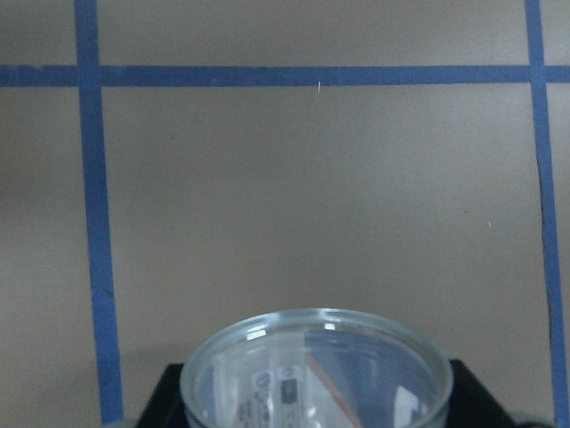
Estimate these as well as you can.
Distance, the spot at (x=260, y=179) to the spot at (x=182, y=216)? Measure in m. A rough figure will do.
0.04
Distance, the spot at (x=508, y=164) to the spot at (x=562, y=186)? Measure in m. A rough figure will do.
0.04
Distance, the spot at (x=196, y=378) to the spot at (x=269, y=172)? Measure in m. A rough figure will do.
0.10
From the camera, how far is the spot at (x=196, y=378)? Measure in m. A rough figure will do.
0.16
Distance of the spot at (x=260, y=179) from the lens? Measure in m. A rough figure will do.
0.22
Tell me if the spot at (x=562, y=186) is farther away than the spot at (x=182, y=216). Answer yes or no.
Yes
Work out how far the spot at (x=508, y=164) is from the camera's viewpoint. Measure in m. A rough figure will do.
0.25
